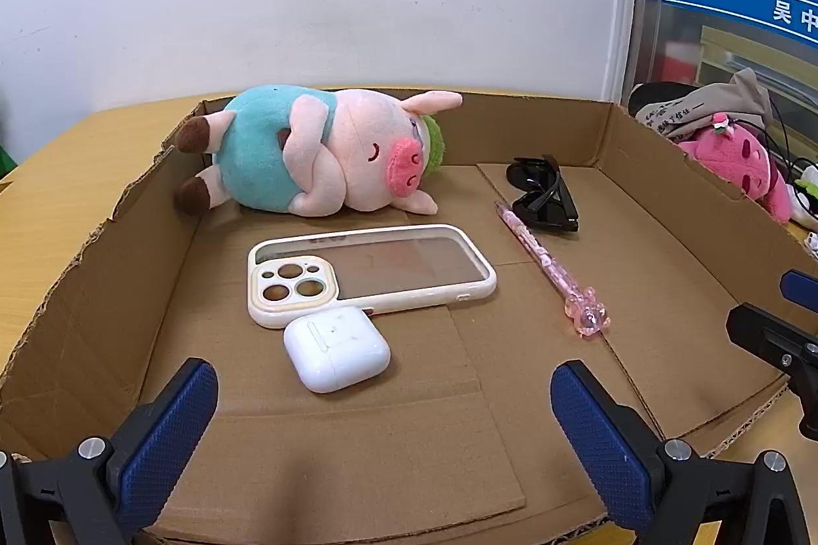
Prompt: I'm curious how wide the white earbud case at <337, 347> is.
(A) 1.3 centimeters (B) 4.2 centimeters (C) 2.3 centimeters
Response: (B) 4.2 centimeters

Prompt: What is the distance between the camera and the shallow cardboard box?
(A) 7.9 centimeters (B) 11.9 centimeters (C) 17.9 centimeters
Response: (B) 11.9 centimeters

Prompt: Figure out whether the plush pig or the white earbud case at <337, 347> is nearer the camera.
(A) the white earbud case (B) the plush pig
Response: (A) the white earbud case

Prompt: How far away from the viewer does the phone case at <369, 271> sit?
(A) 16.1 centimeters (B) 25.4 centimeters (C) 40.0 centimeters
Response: (B) 25.4 centimeters

